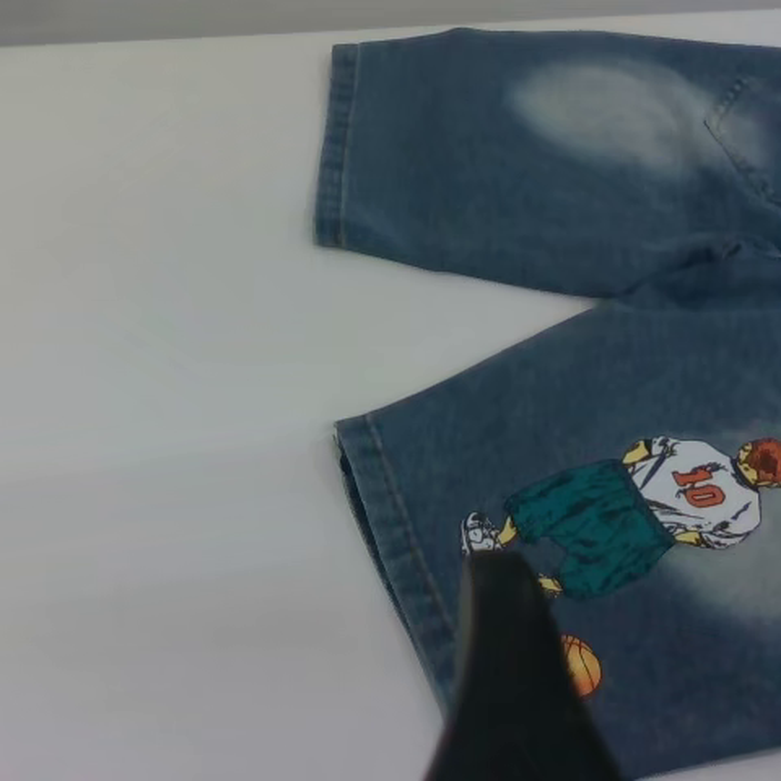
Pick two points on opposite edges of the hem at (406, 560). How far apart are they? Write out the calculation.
Physical span ≈ 2.3 cm
Edges: (378, 572), (423, 554)
Span in pixels = sqrt((423 - 378)^2 + (572 - 554)^2) = 48 px
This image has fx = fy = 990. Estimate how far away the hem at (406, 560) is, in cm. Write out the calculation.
Depth = focal length * physical span / span in pixels = 990 * 2.3 / 48 = 47.4 cm
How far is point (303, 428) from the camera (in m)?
0.518
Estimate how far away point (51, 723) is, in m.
0.430
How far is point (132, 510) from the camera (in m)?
0.490
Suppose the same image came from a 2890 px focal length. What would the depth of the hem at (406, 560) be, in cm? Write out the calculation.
Depth = focal length * physical span / span in pixels = 2890 * 2.3 / 48 = 138.5 cm
